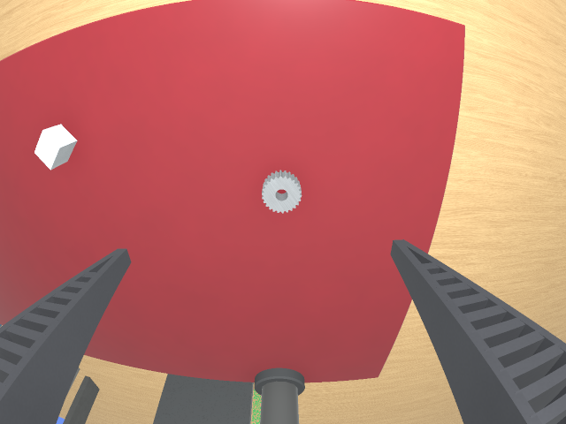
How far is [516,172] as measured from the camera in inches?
43.06

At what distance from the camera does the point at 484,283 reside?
1.409 metres

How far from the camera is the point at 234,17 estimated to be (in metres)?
0.214

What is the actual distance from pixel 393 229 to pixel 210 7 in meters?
0.303

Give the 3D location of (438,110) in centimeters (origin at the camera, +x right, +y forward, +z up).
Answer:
(16.1, 25.0, 10.5)

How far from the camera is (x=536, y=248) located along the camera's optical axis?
1.309 m

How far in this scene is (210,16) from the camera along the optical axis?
0.697 ft

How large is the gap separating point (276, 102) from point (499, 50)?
1.282 meters

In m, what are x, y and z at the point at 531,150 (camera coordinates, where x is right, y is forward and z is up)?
(1.283, 1.038, 0.317)

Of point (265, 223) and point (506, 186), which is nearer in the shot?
point (265, 223)

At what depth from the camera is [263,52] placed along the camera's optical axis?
0.230 m

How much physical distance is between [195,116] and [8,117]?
28.7cm

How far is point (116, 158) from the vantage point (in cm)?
27.1

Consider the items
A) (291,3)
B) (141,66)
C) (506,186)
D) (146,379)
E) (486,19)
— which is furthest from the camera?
(146,379)

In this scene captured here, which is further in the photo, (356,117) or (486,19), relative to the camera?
(486,19)

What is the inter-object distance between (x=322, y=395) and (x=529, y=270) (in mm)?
1791

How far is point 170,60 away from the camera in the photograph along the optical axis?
0.229 m
